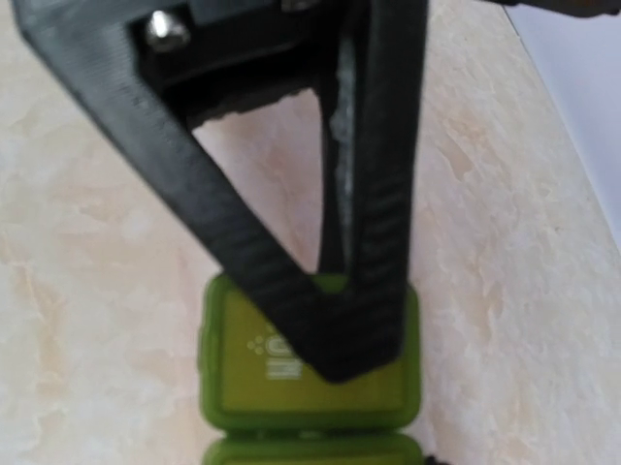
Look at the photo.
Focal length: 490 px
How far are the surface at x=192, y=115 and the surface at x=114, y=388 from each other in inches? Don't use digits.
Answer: Five inches
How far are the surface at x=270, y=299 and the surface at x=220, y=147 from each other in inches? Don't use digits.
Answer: Eight inches
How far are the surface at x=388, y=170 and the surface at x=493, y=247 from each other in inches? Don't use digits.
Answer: Eleven inches
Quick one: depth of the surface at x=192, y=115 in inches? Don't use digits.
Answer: Four inches
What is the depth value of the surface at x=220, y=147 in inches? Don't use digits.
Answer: Eleven inches
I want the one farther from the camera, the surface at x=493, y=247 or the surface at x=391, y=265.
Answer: The surface at x=493, y=247
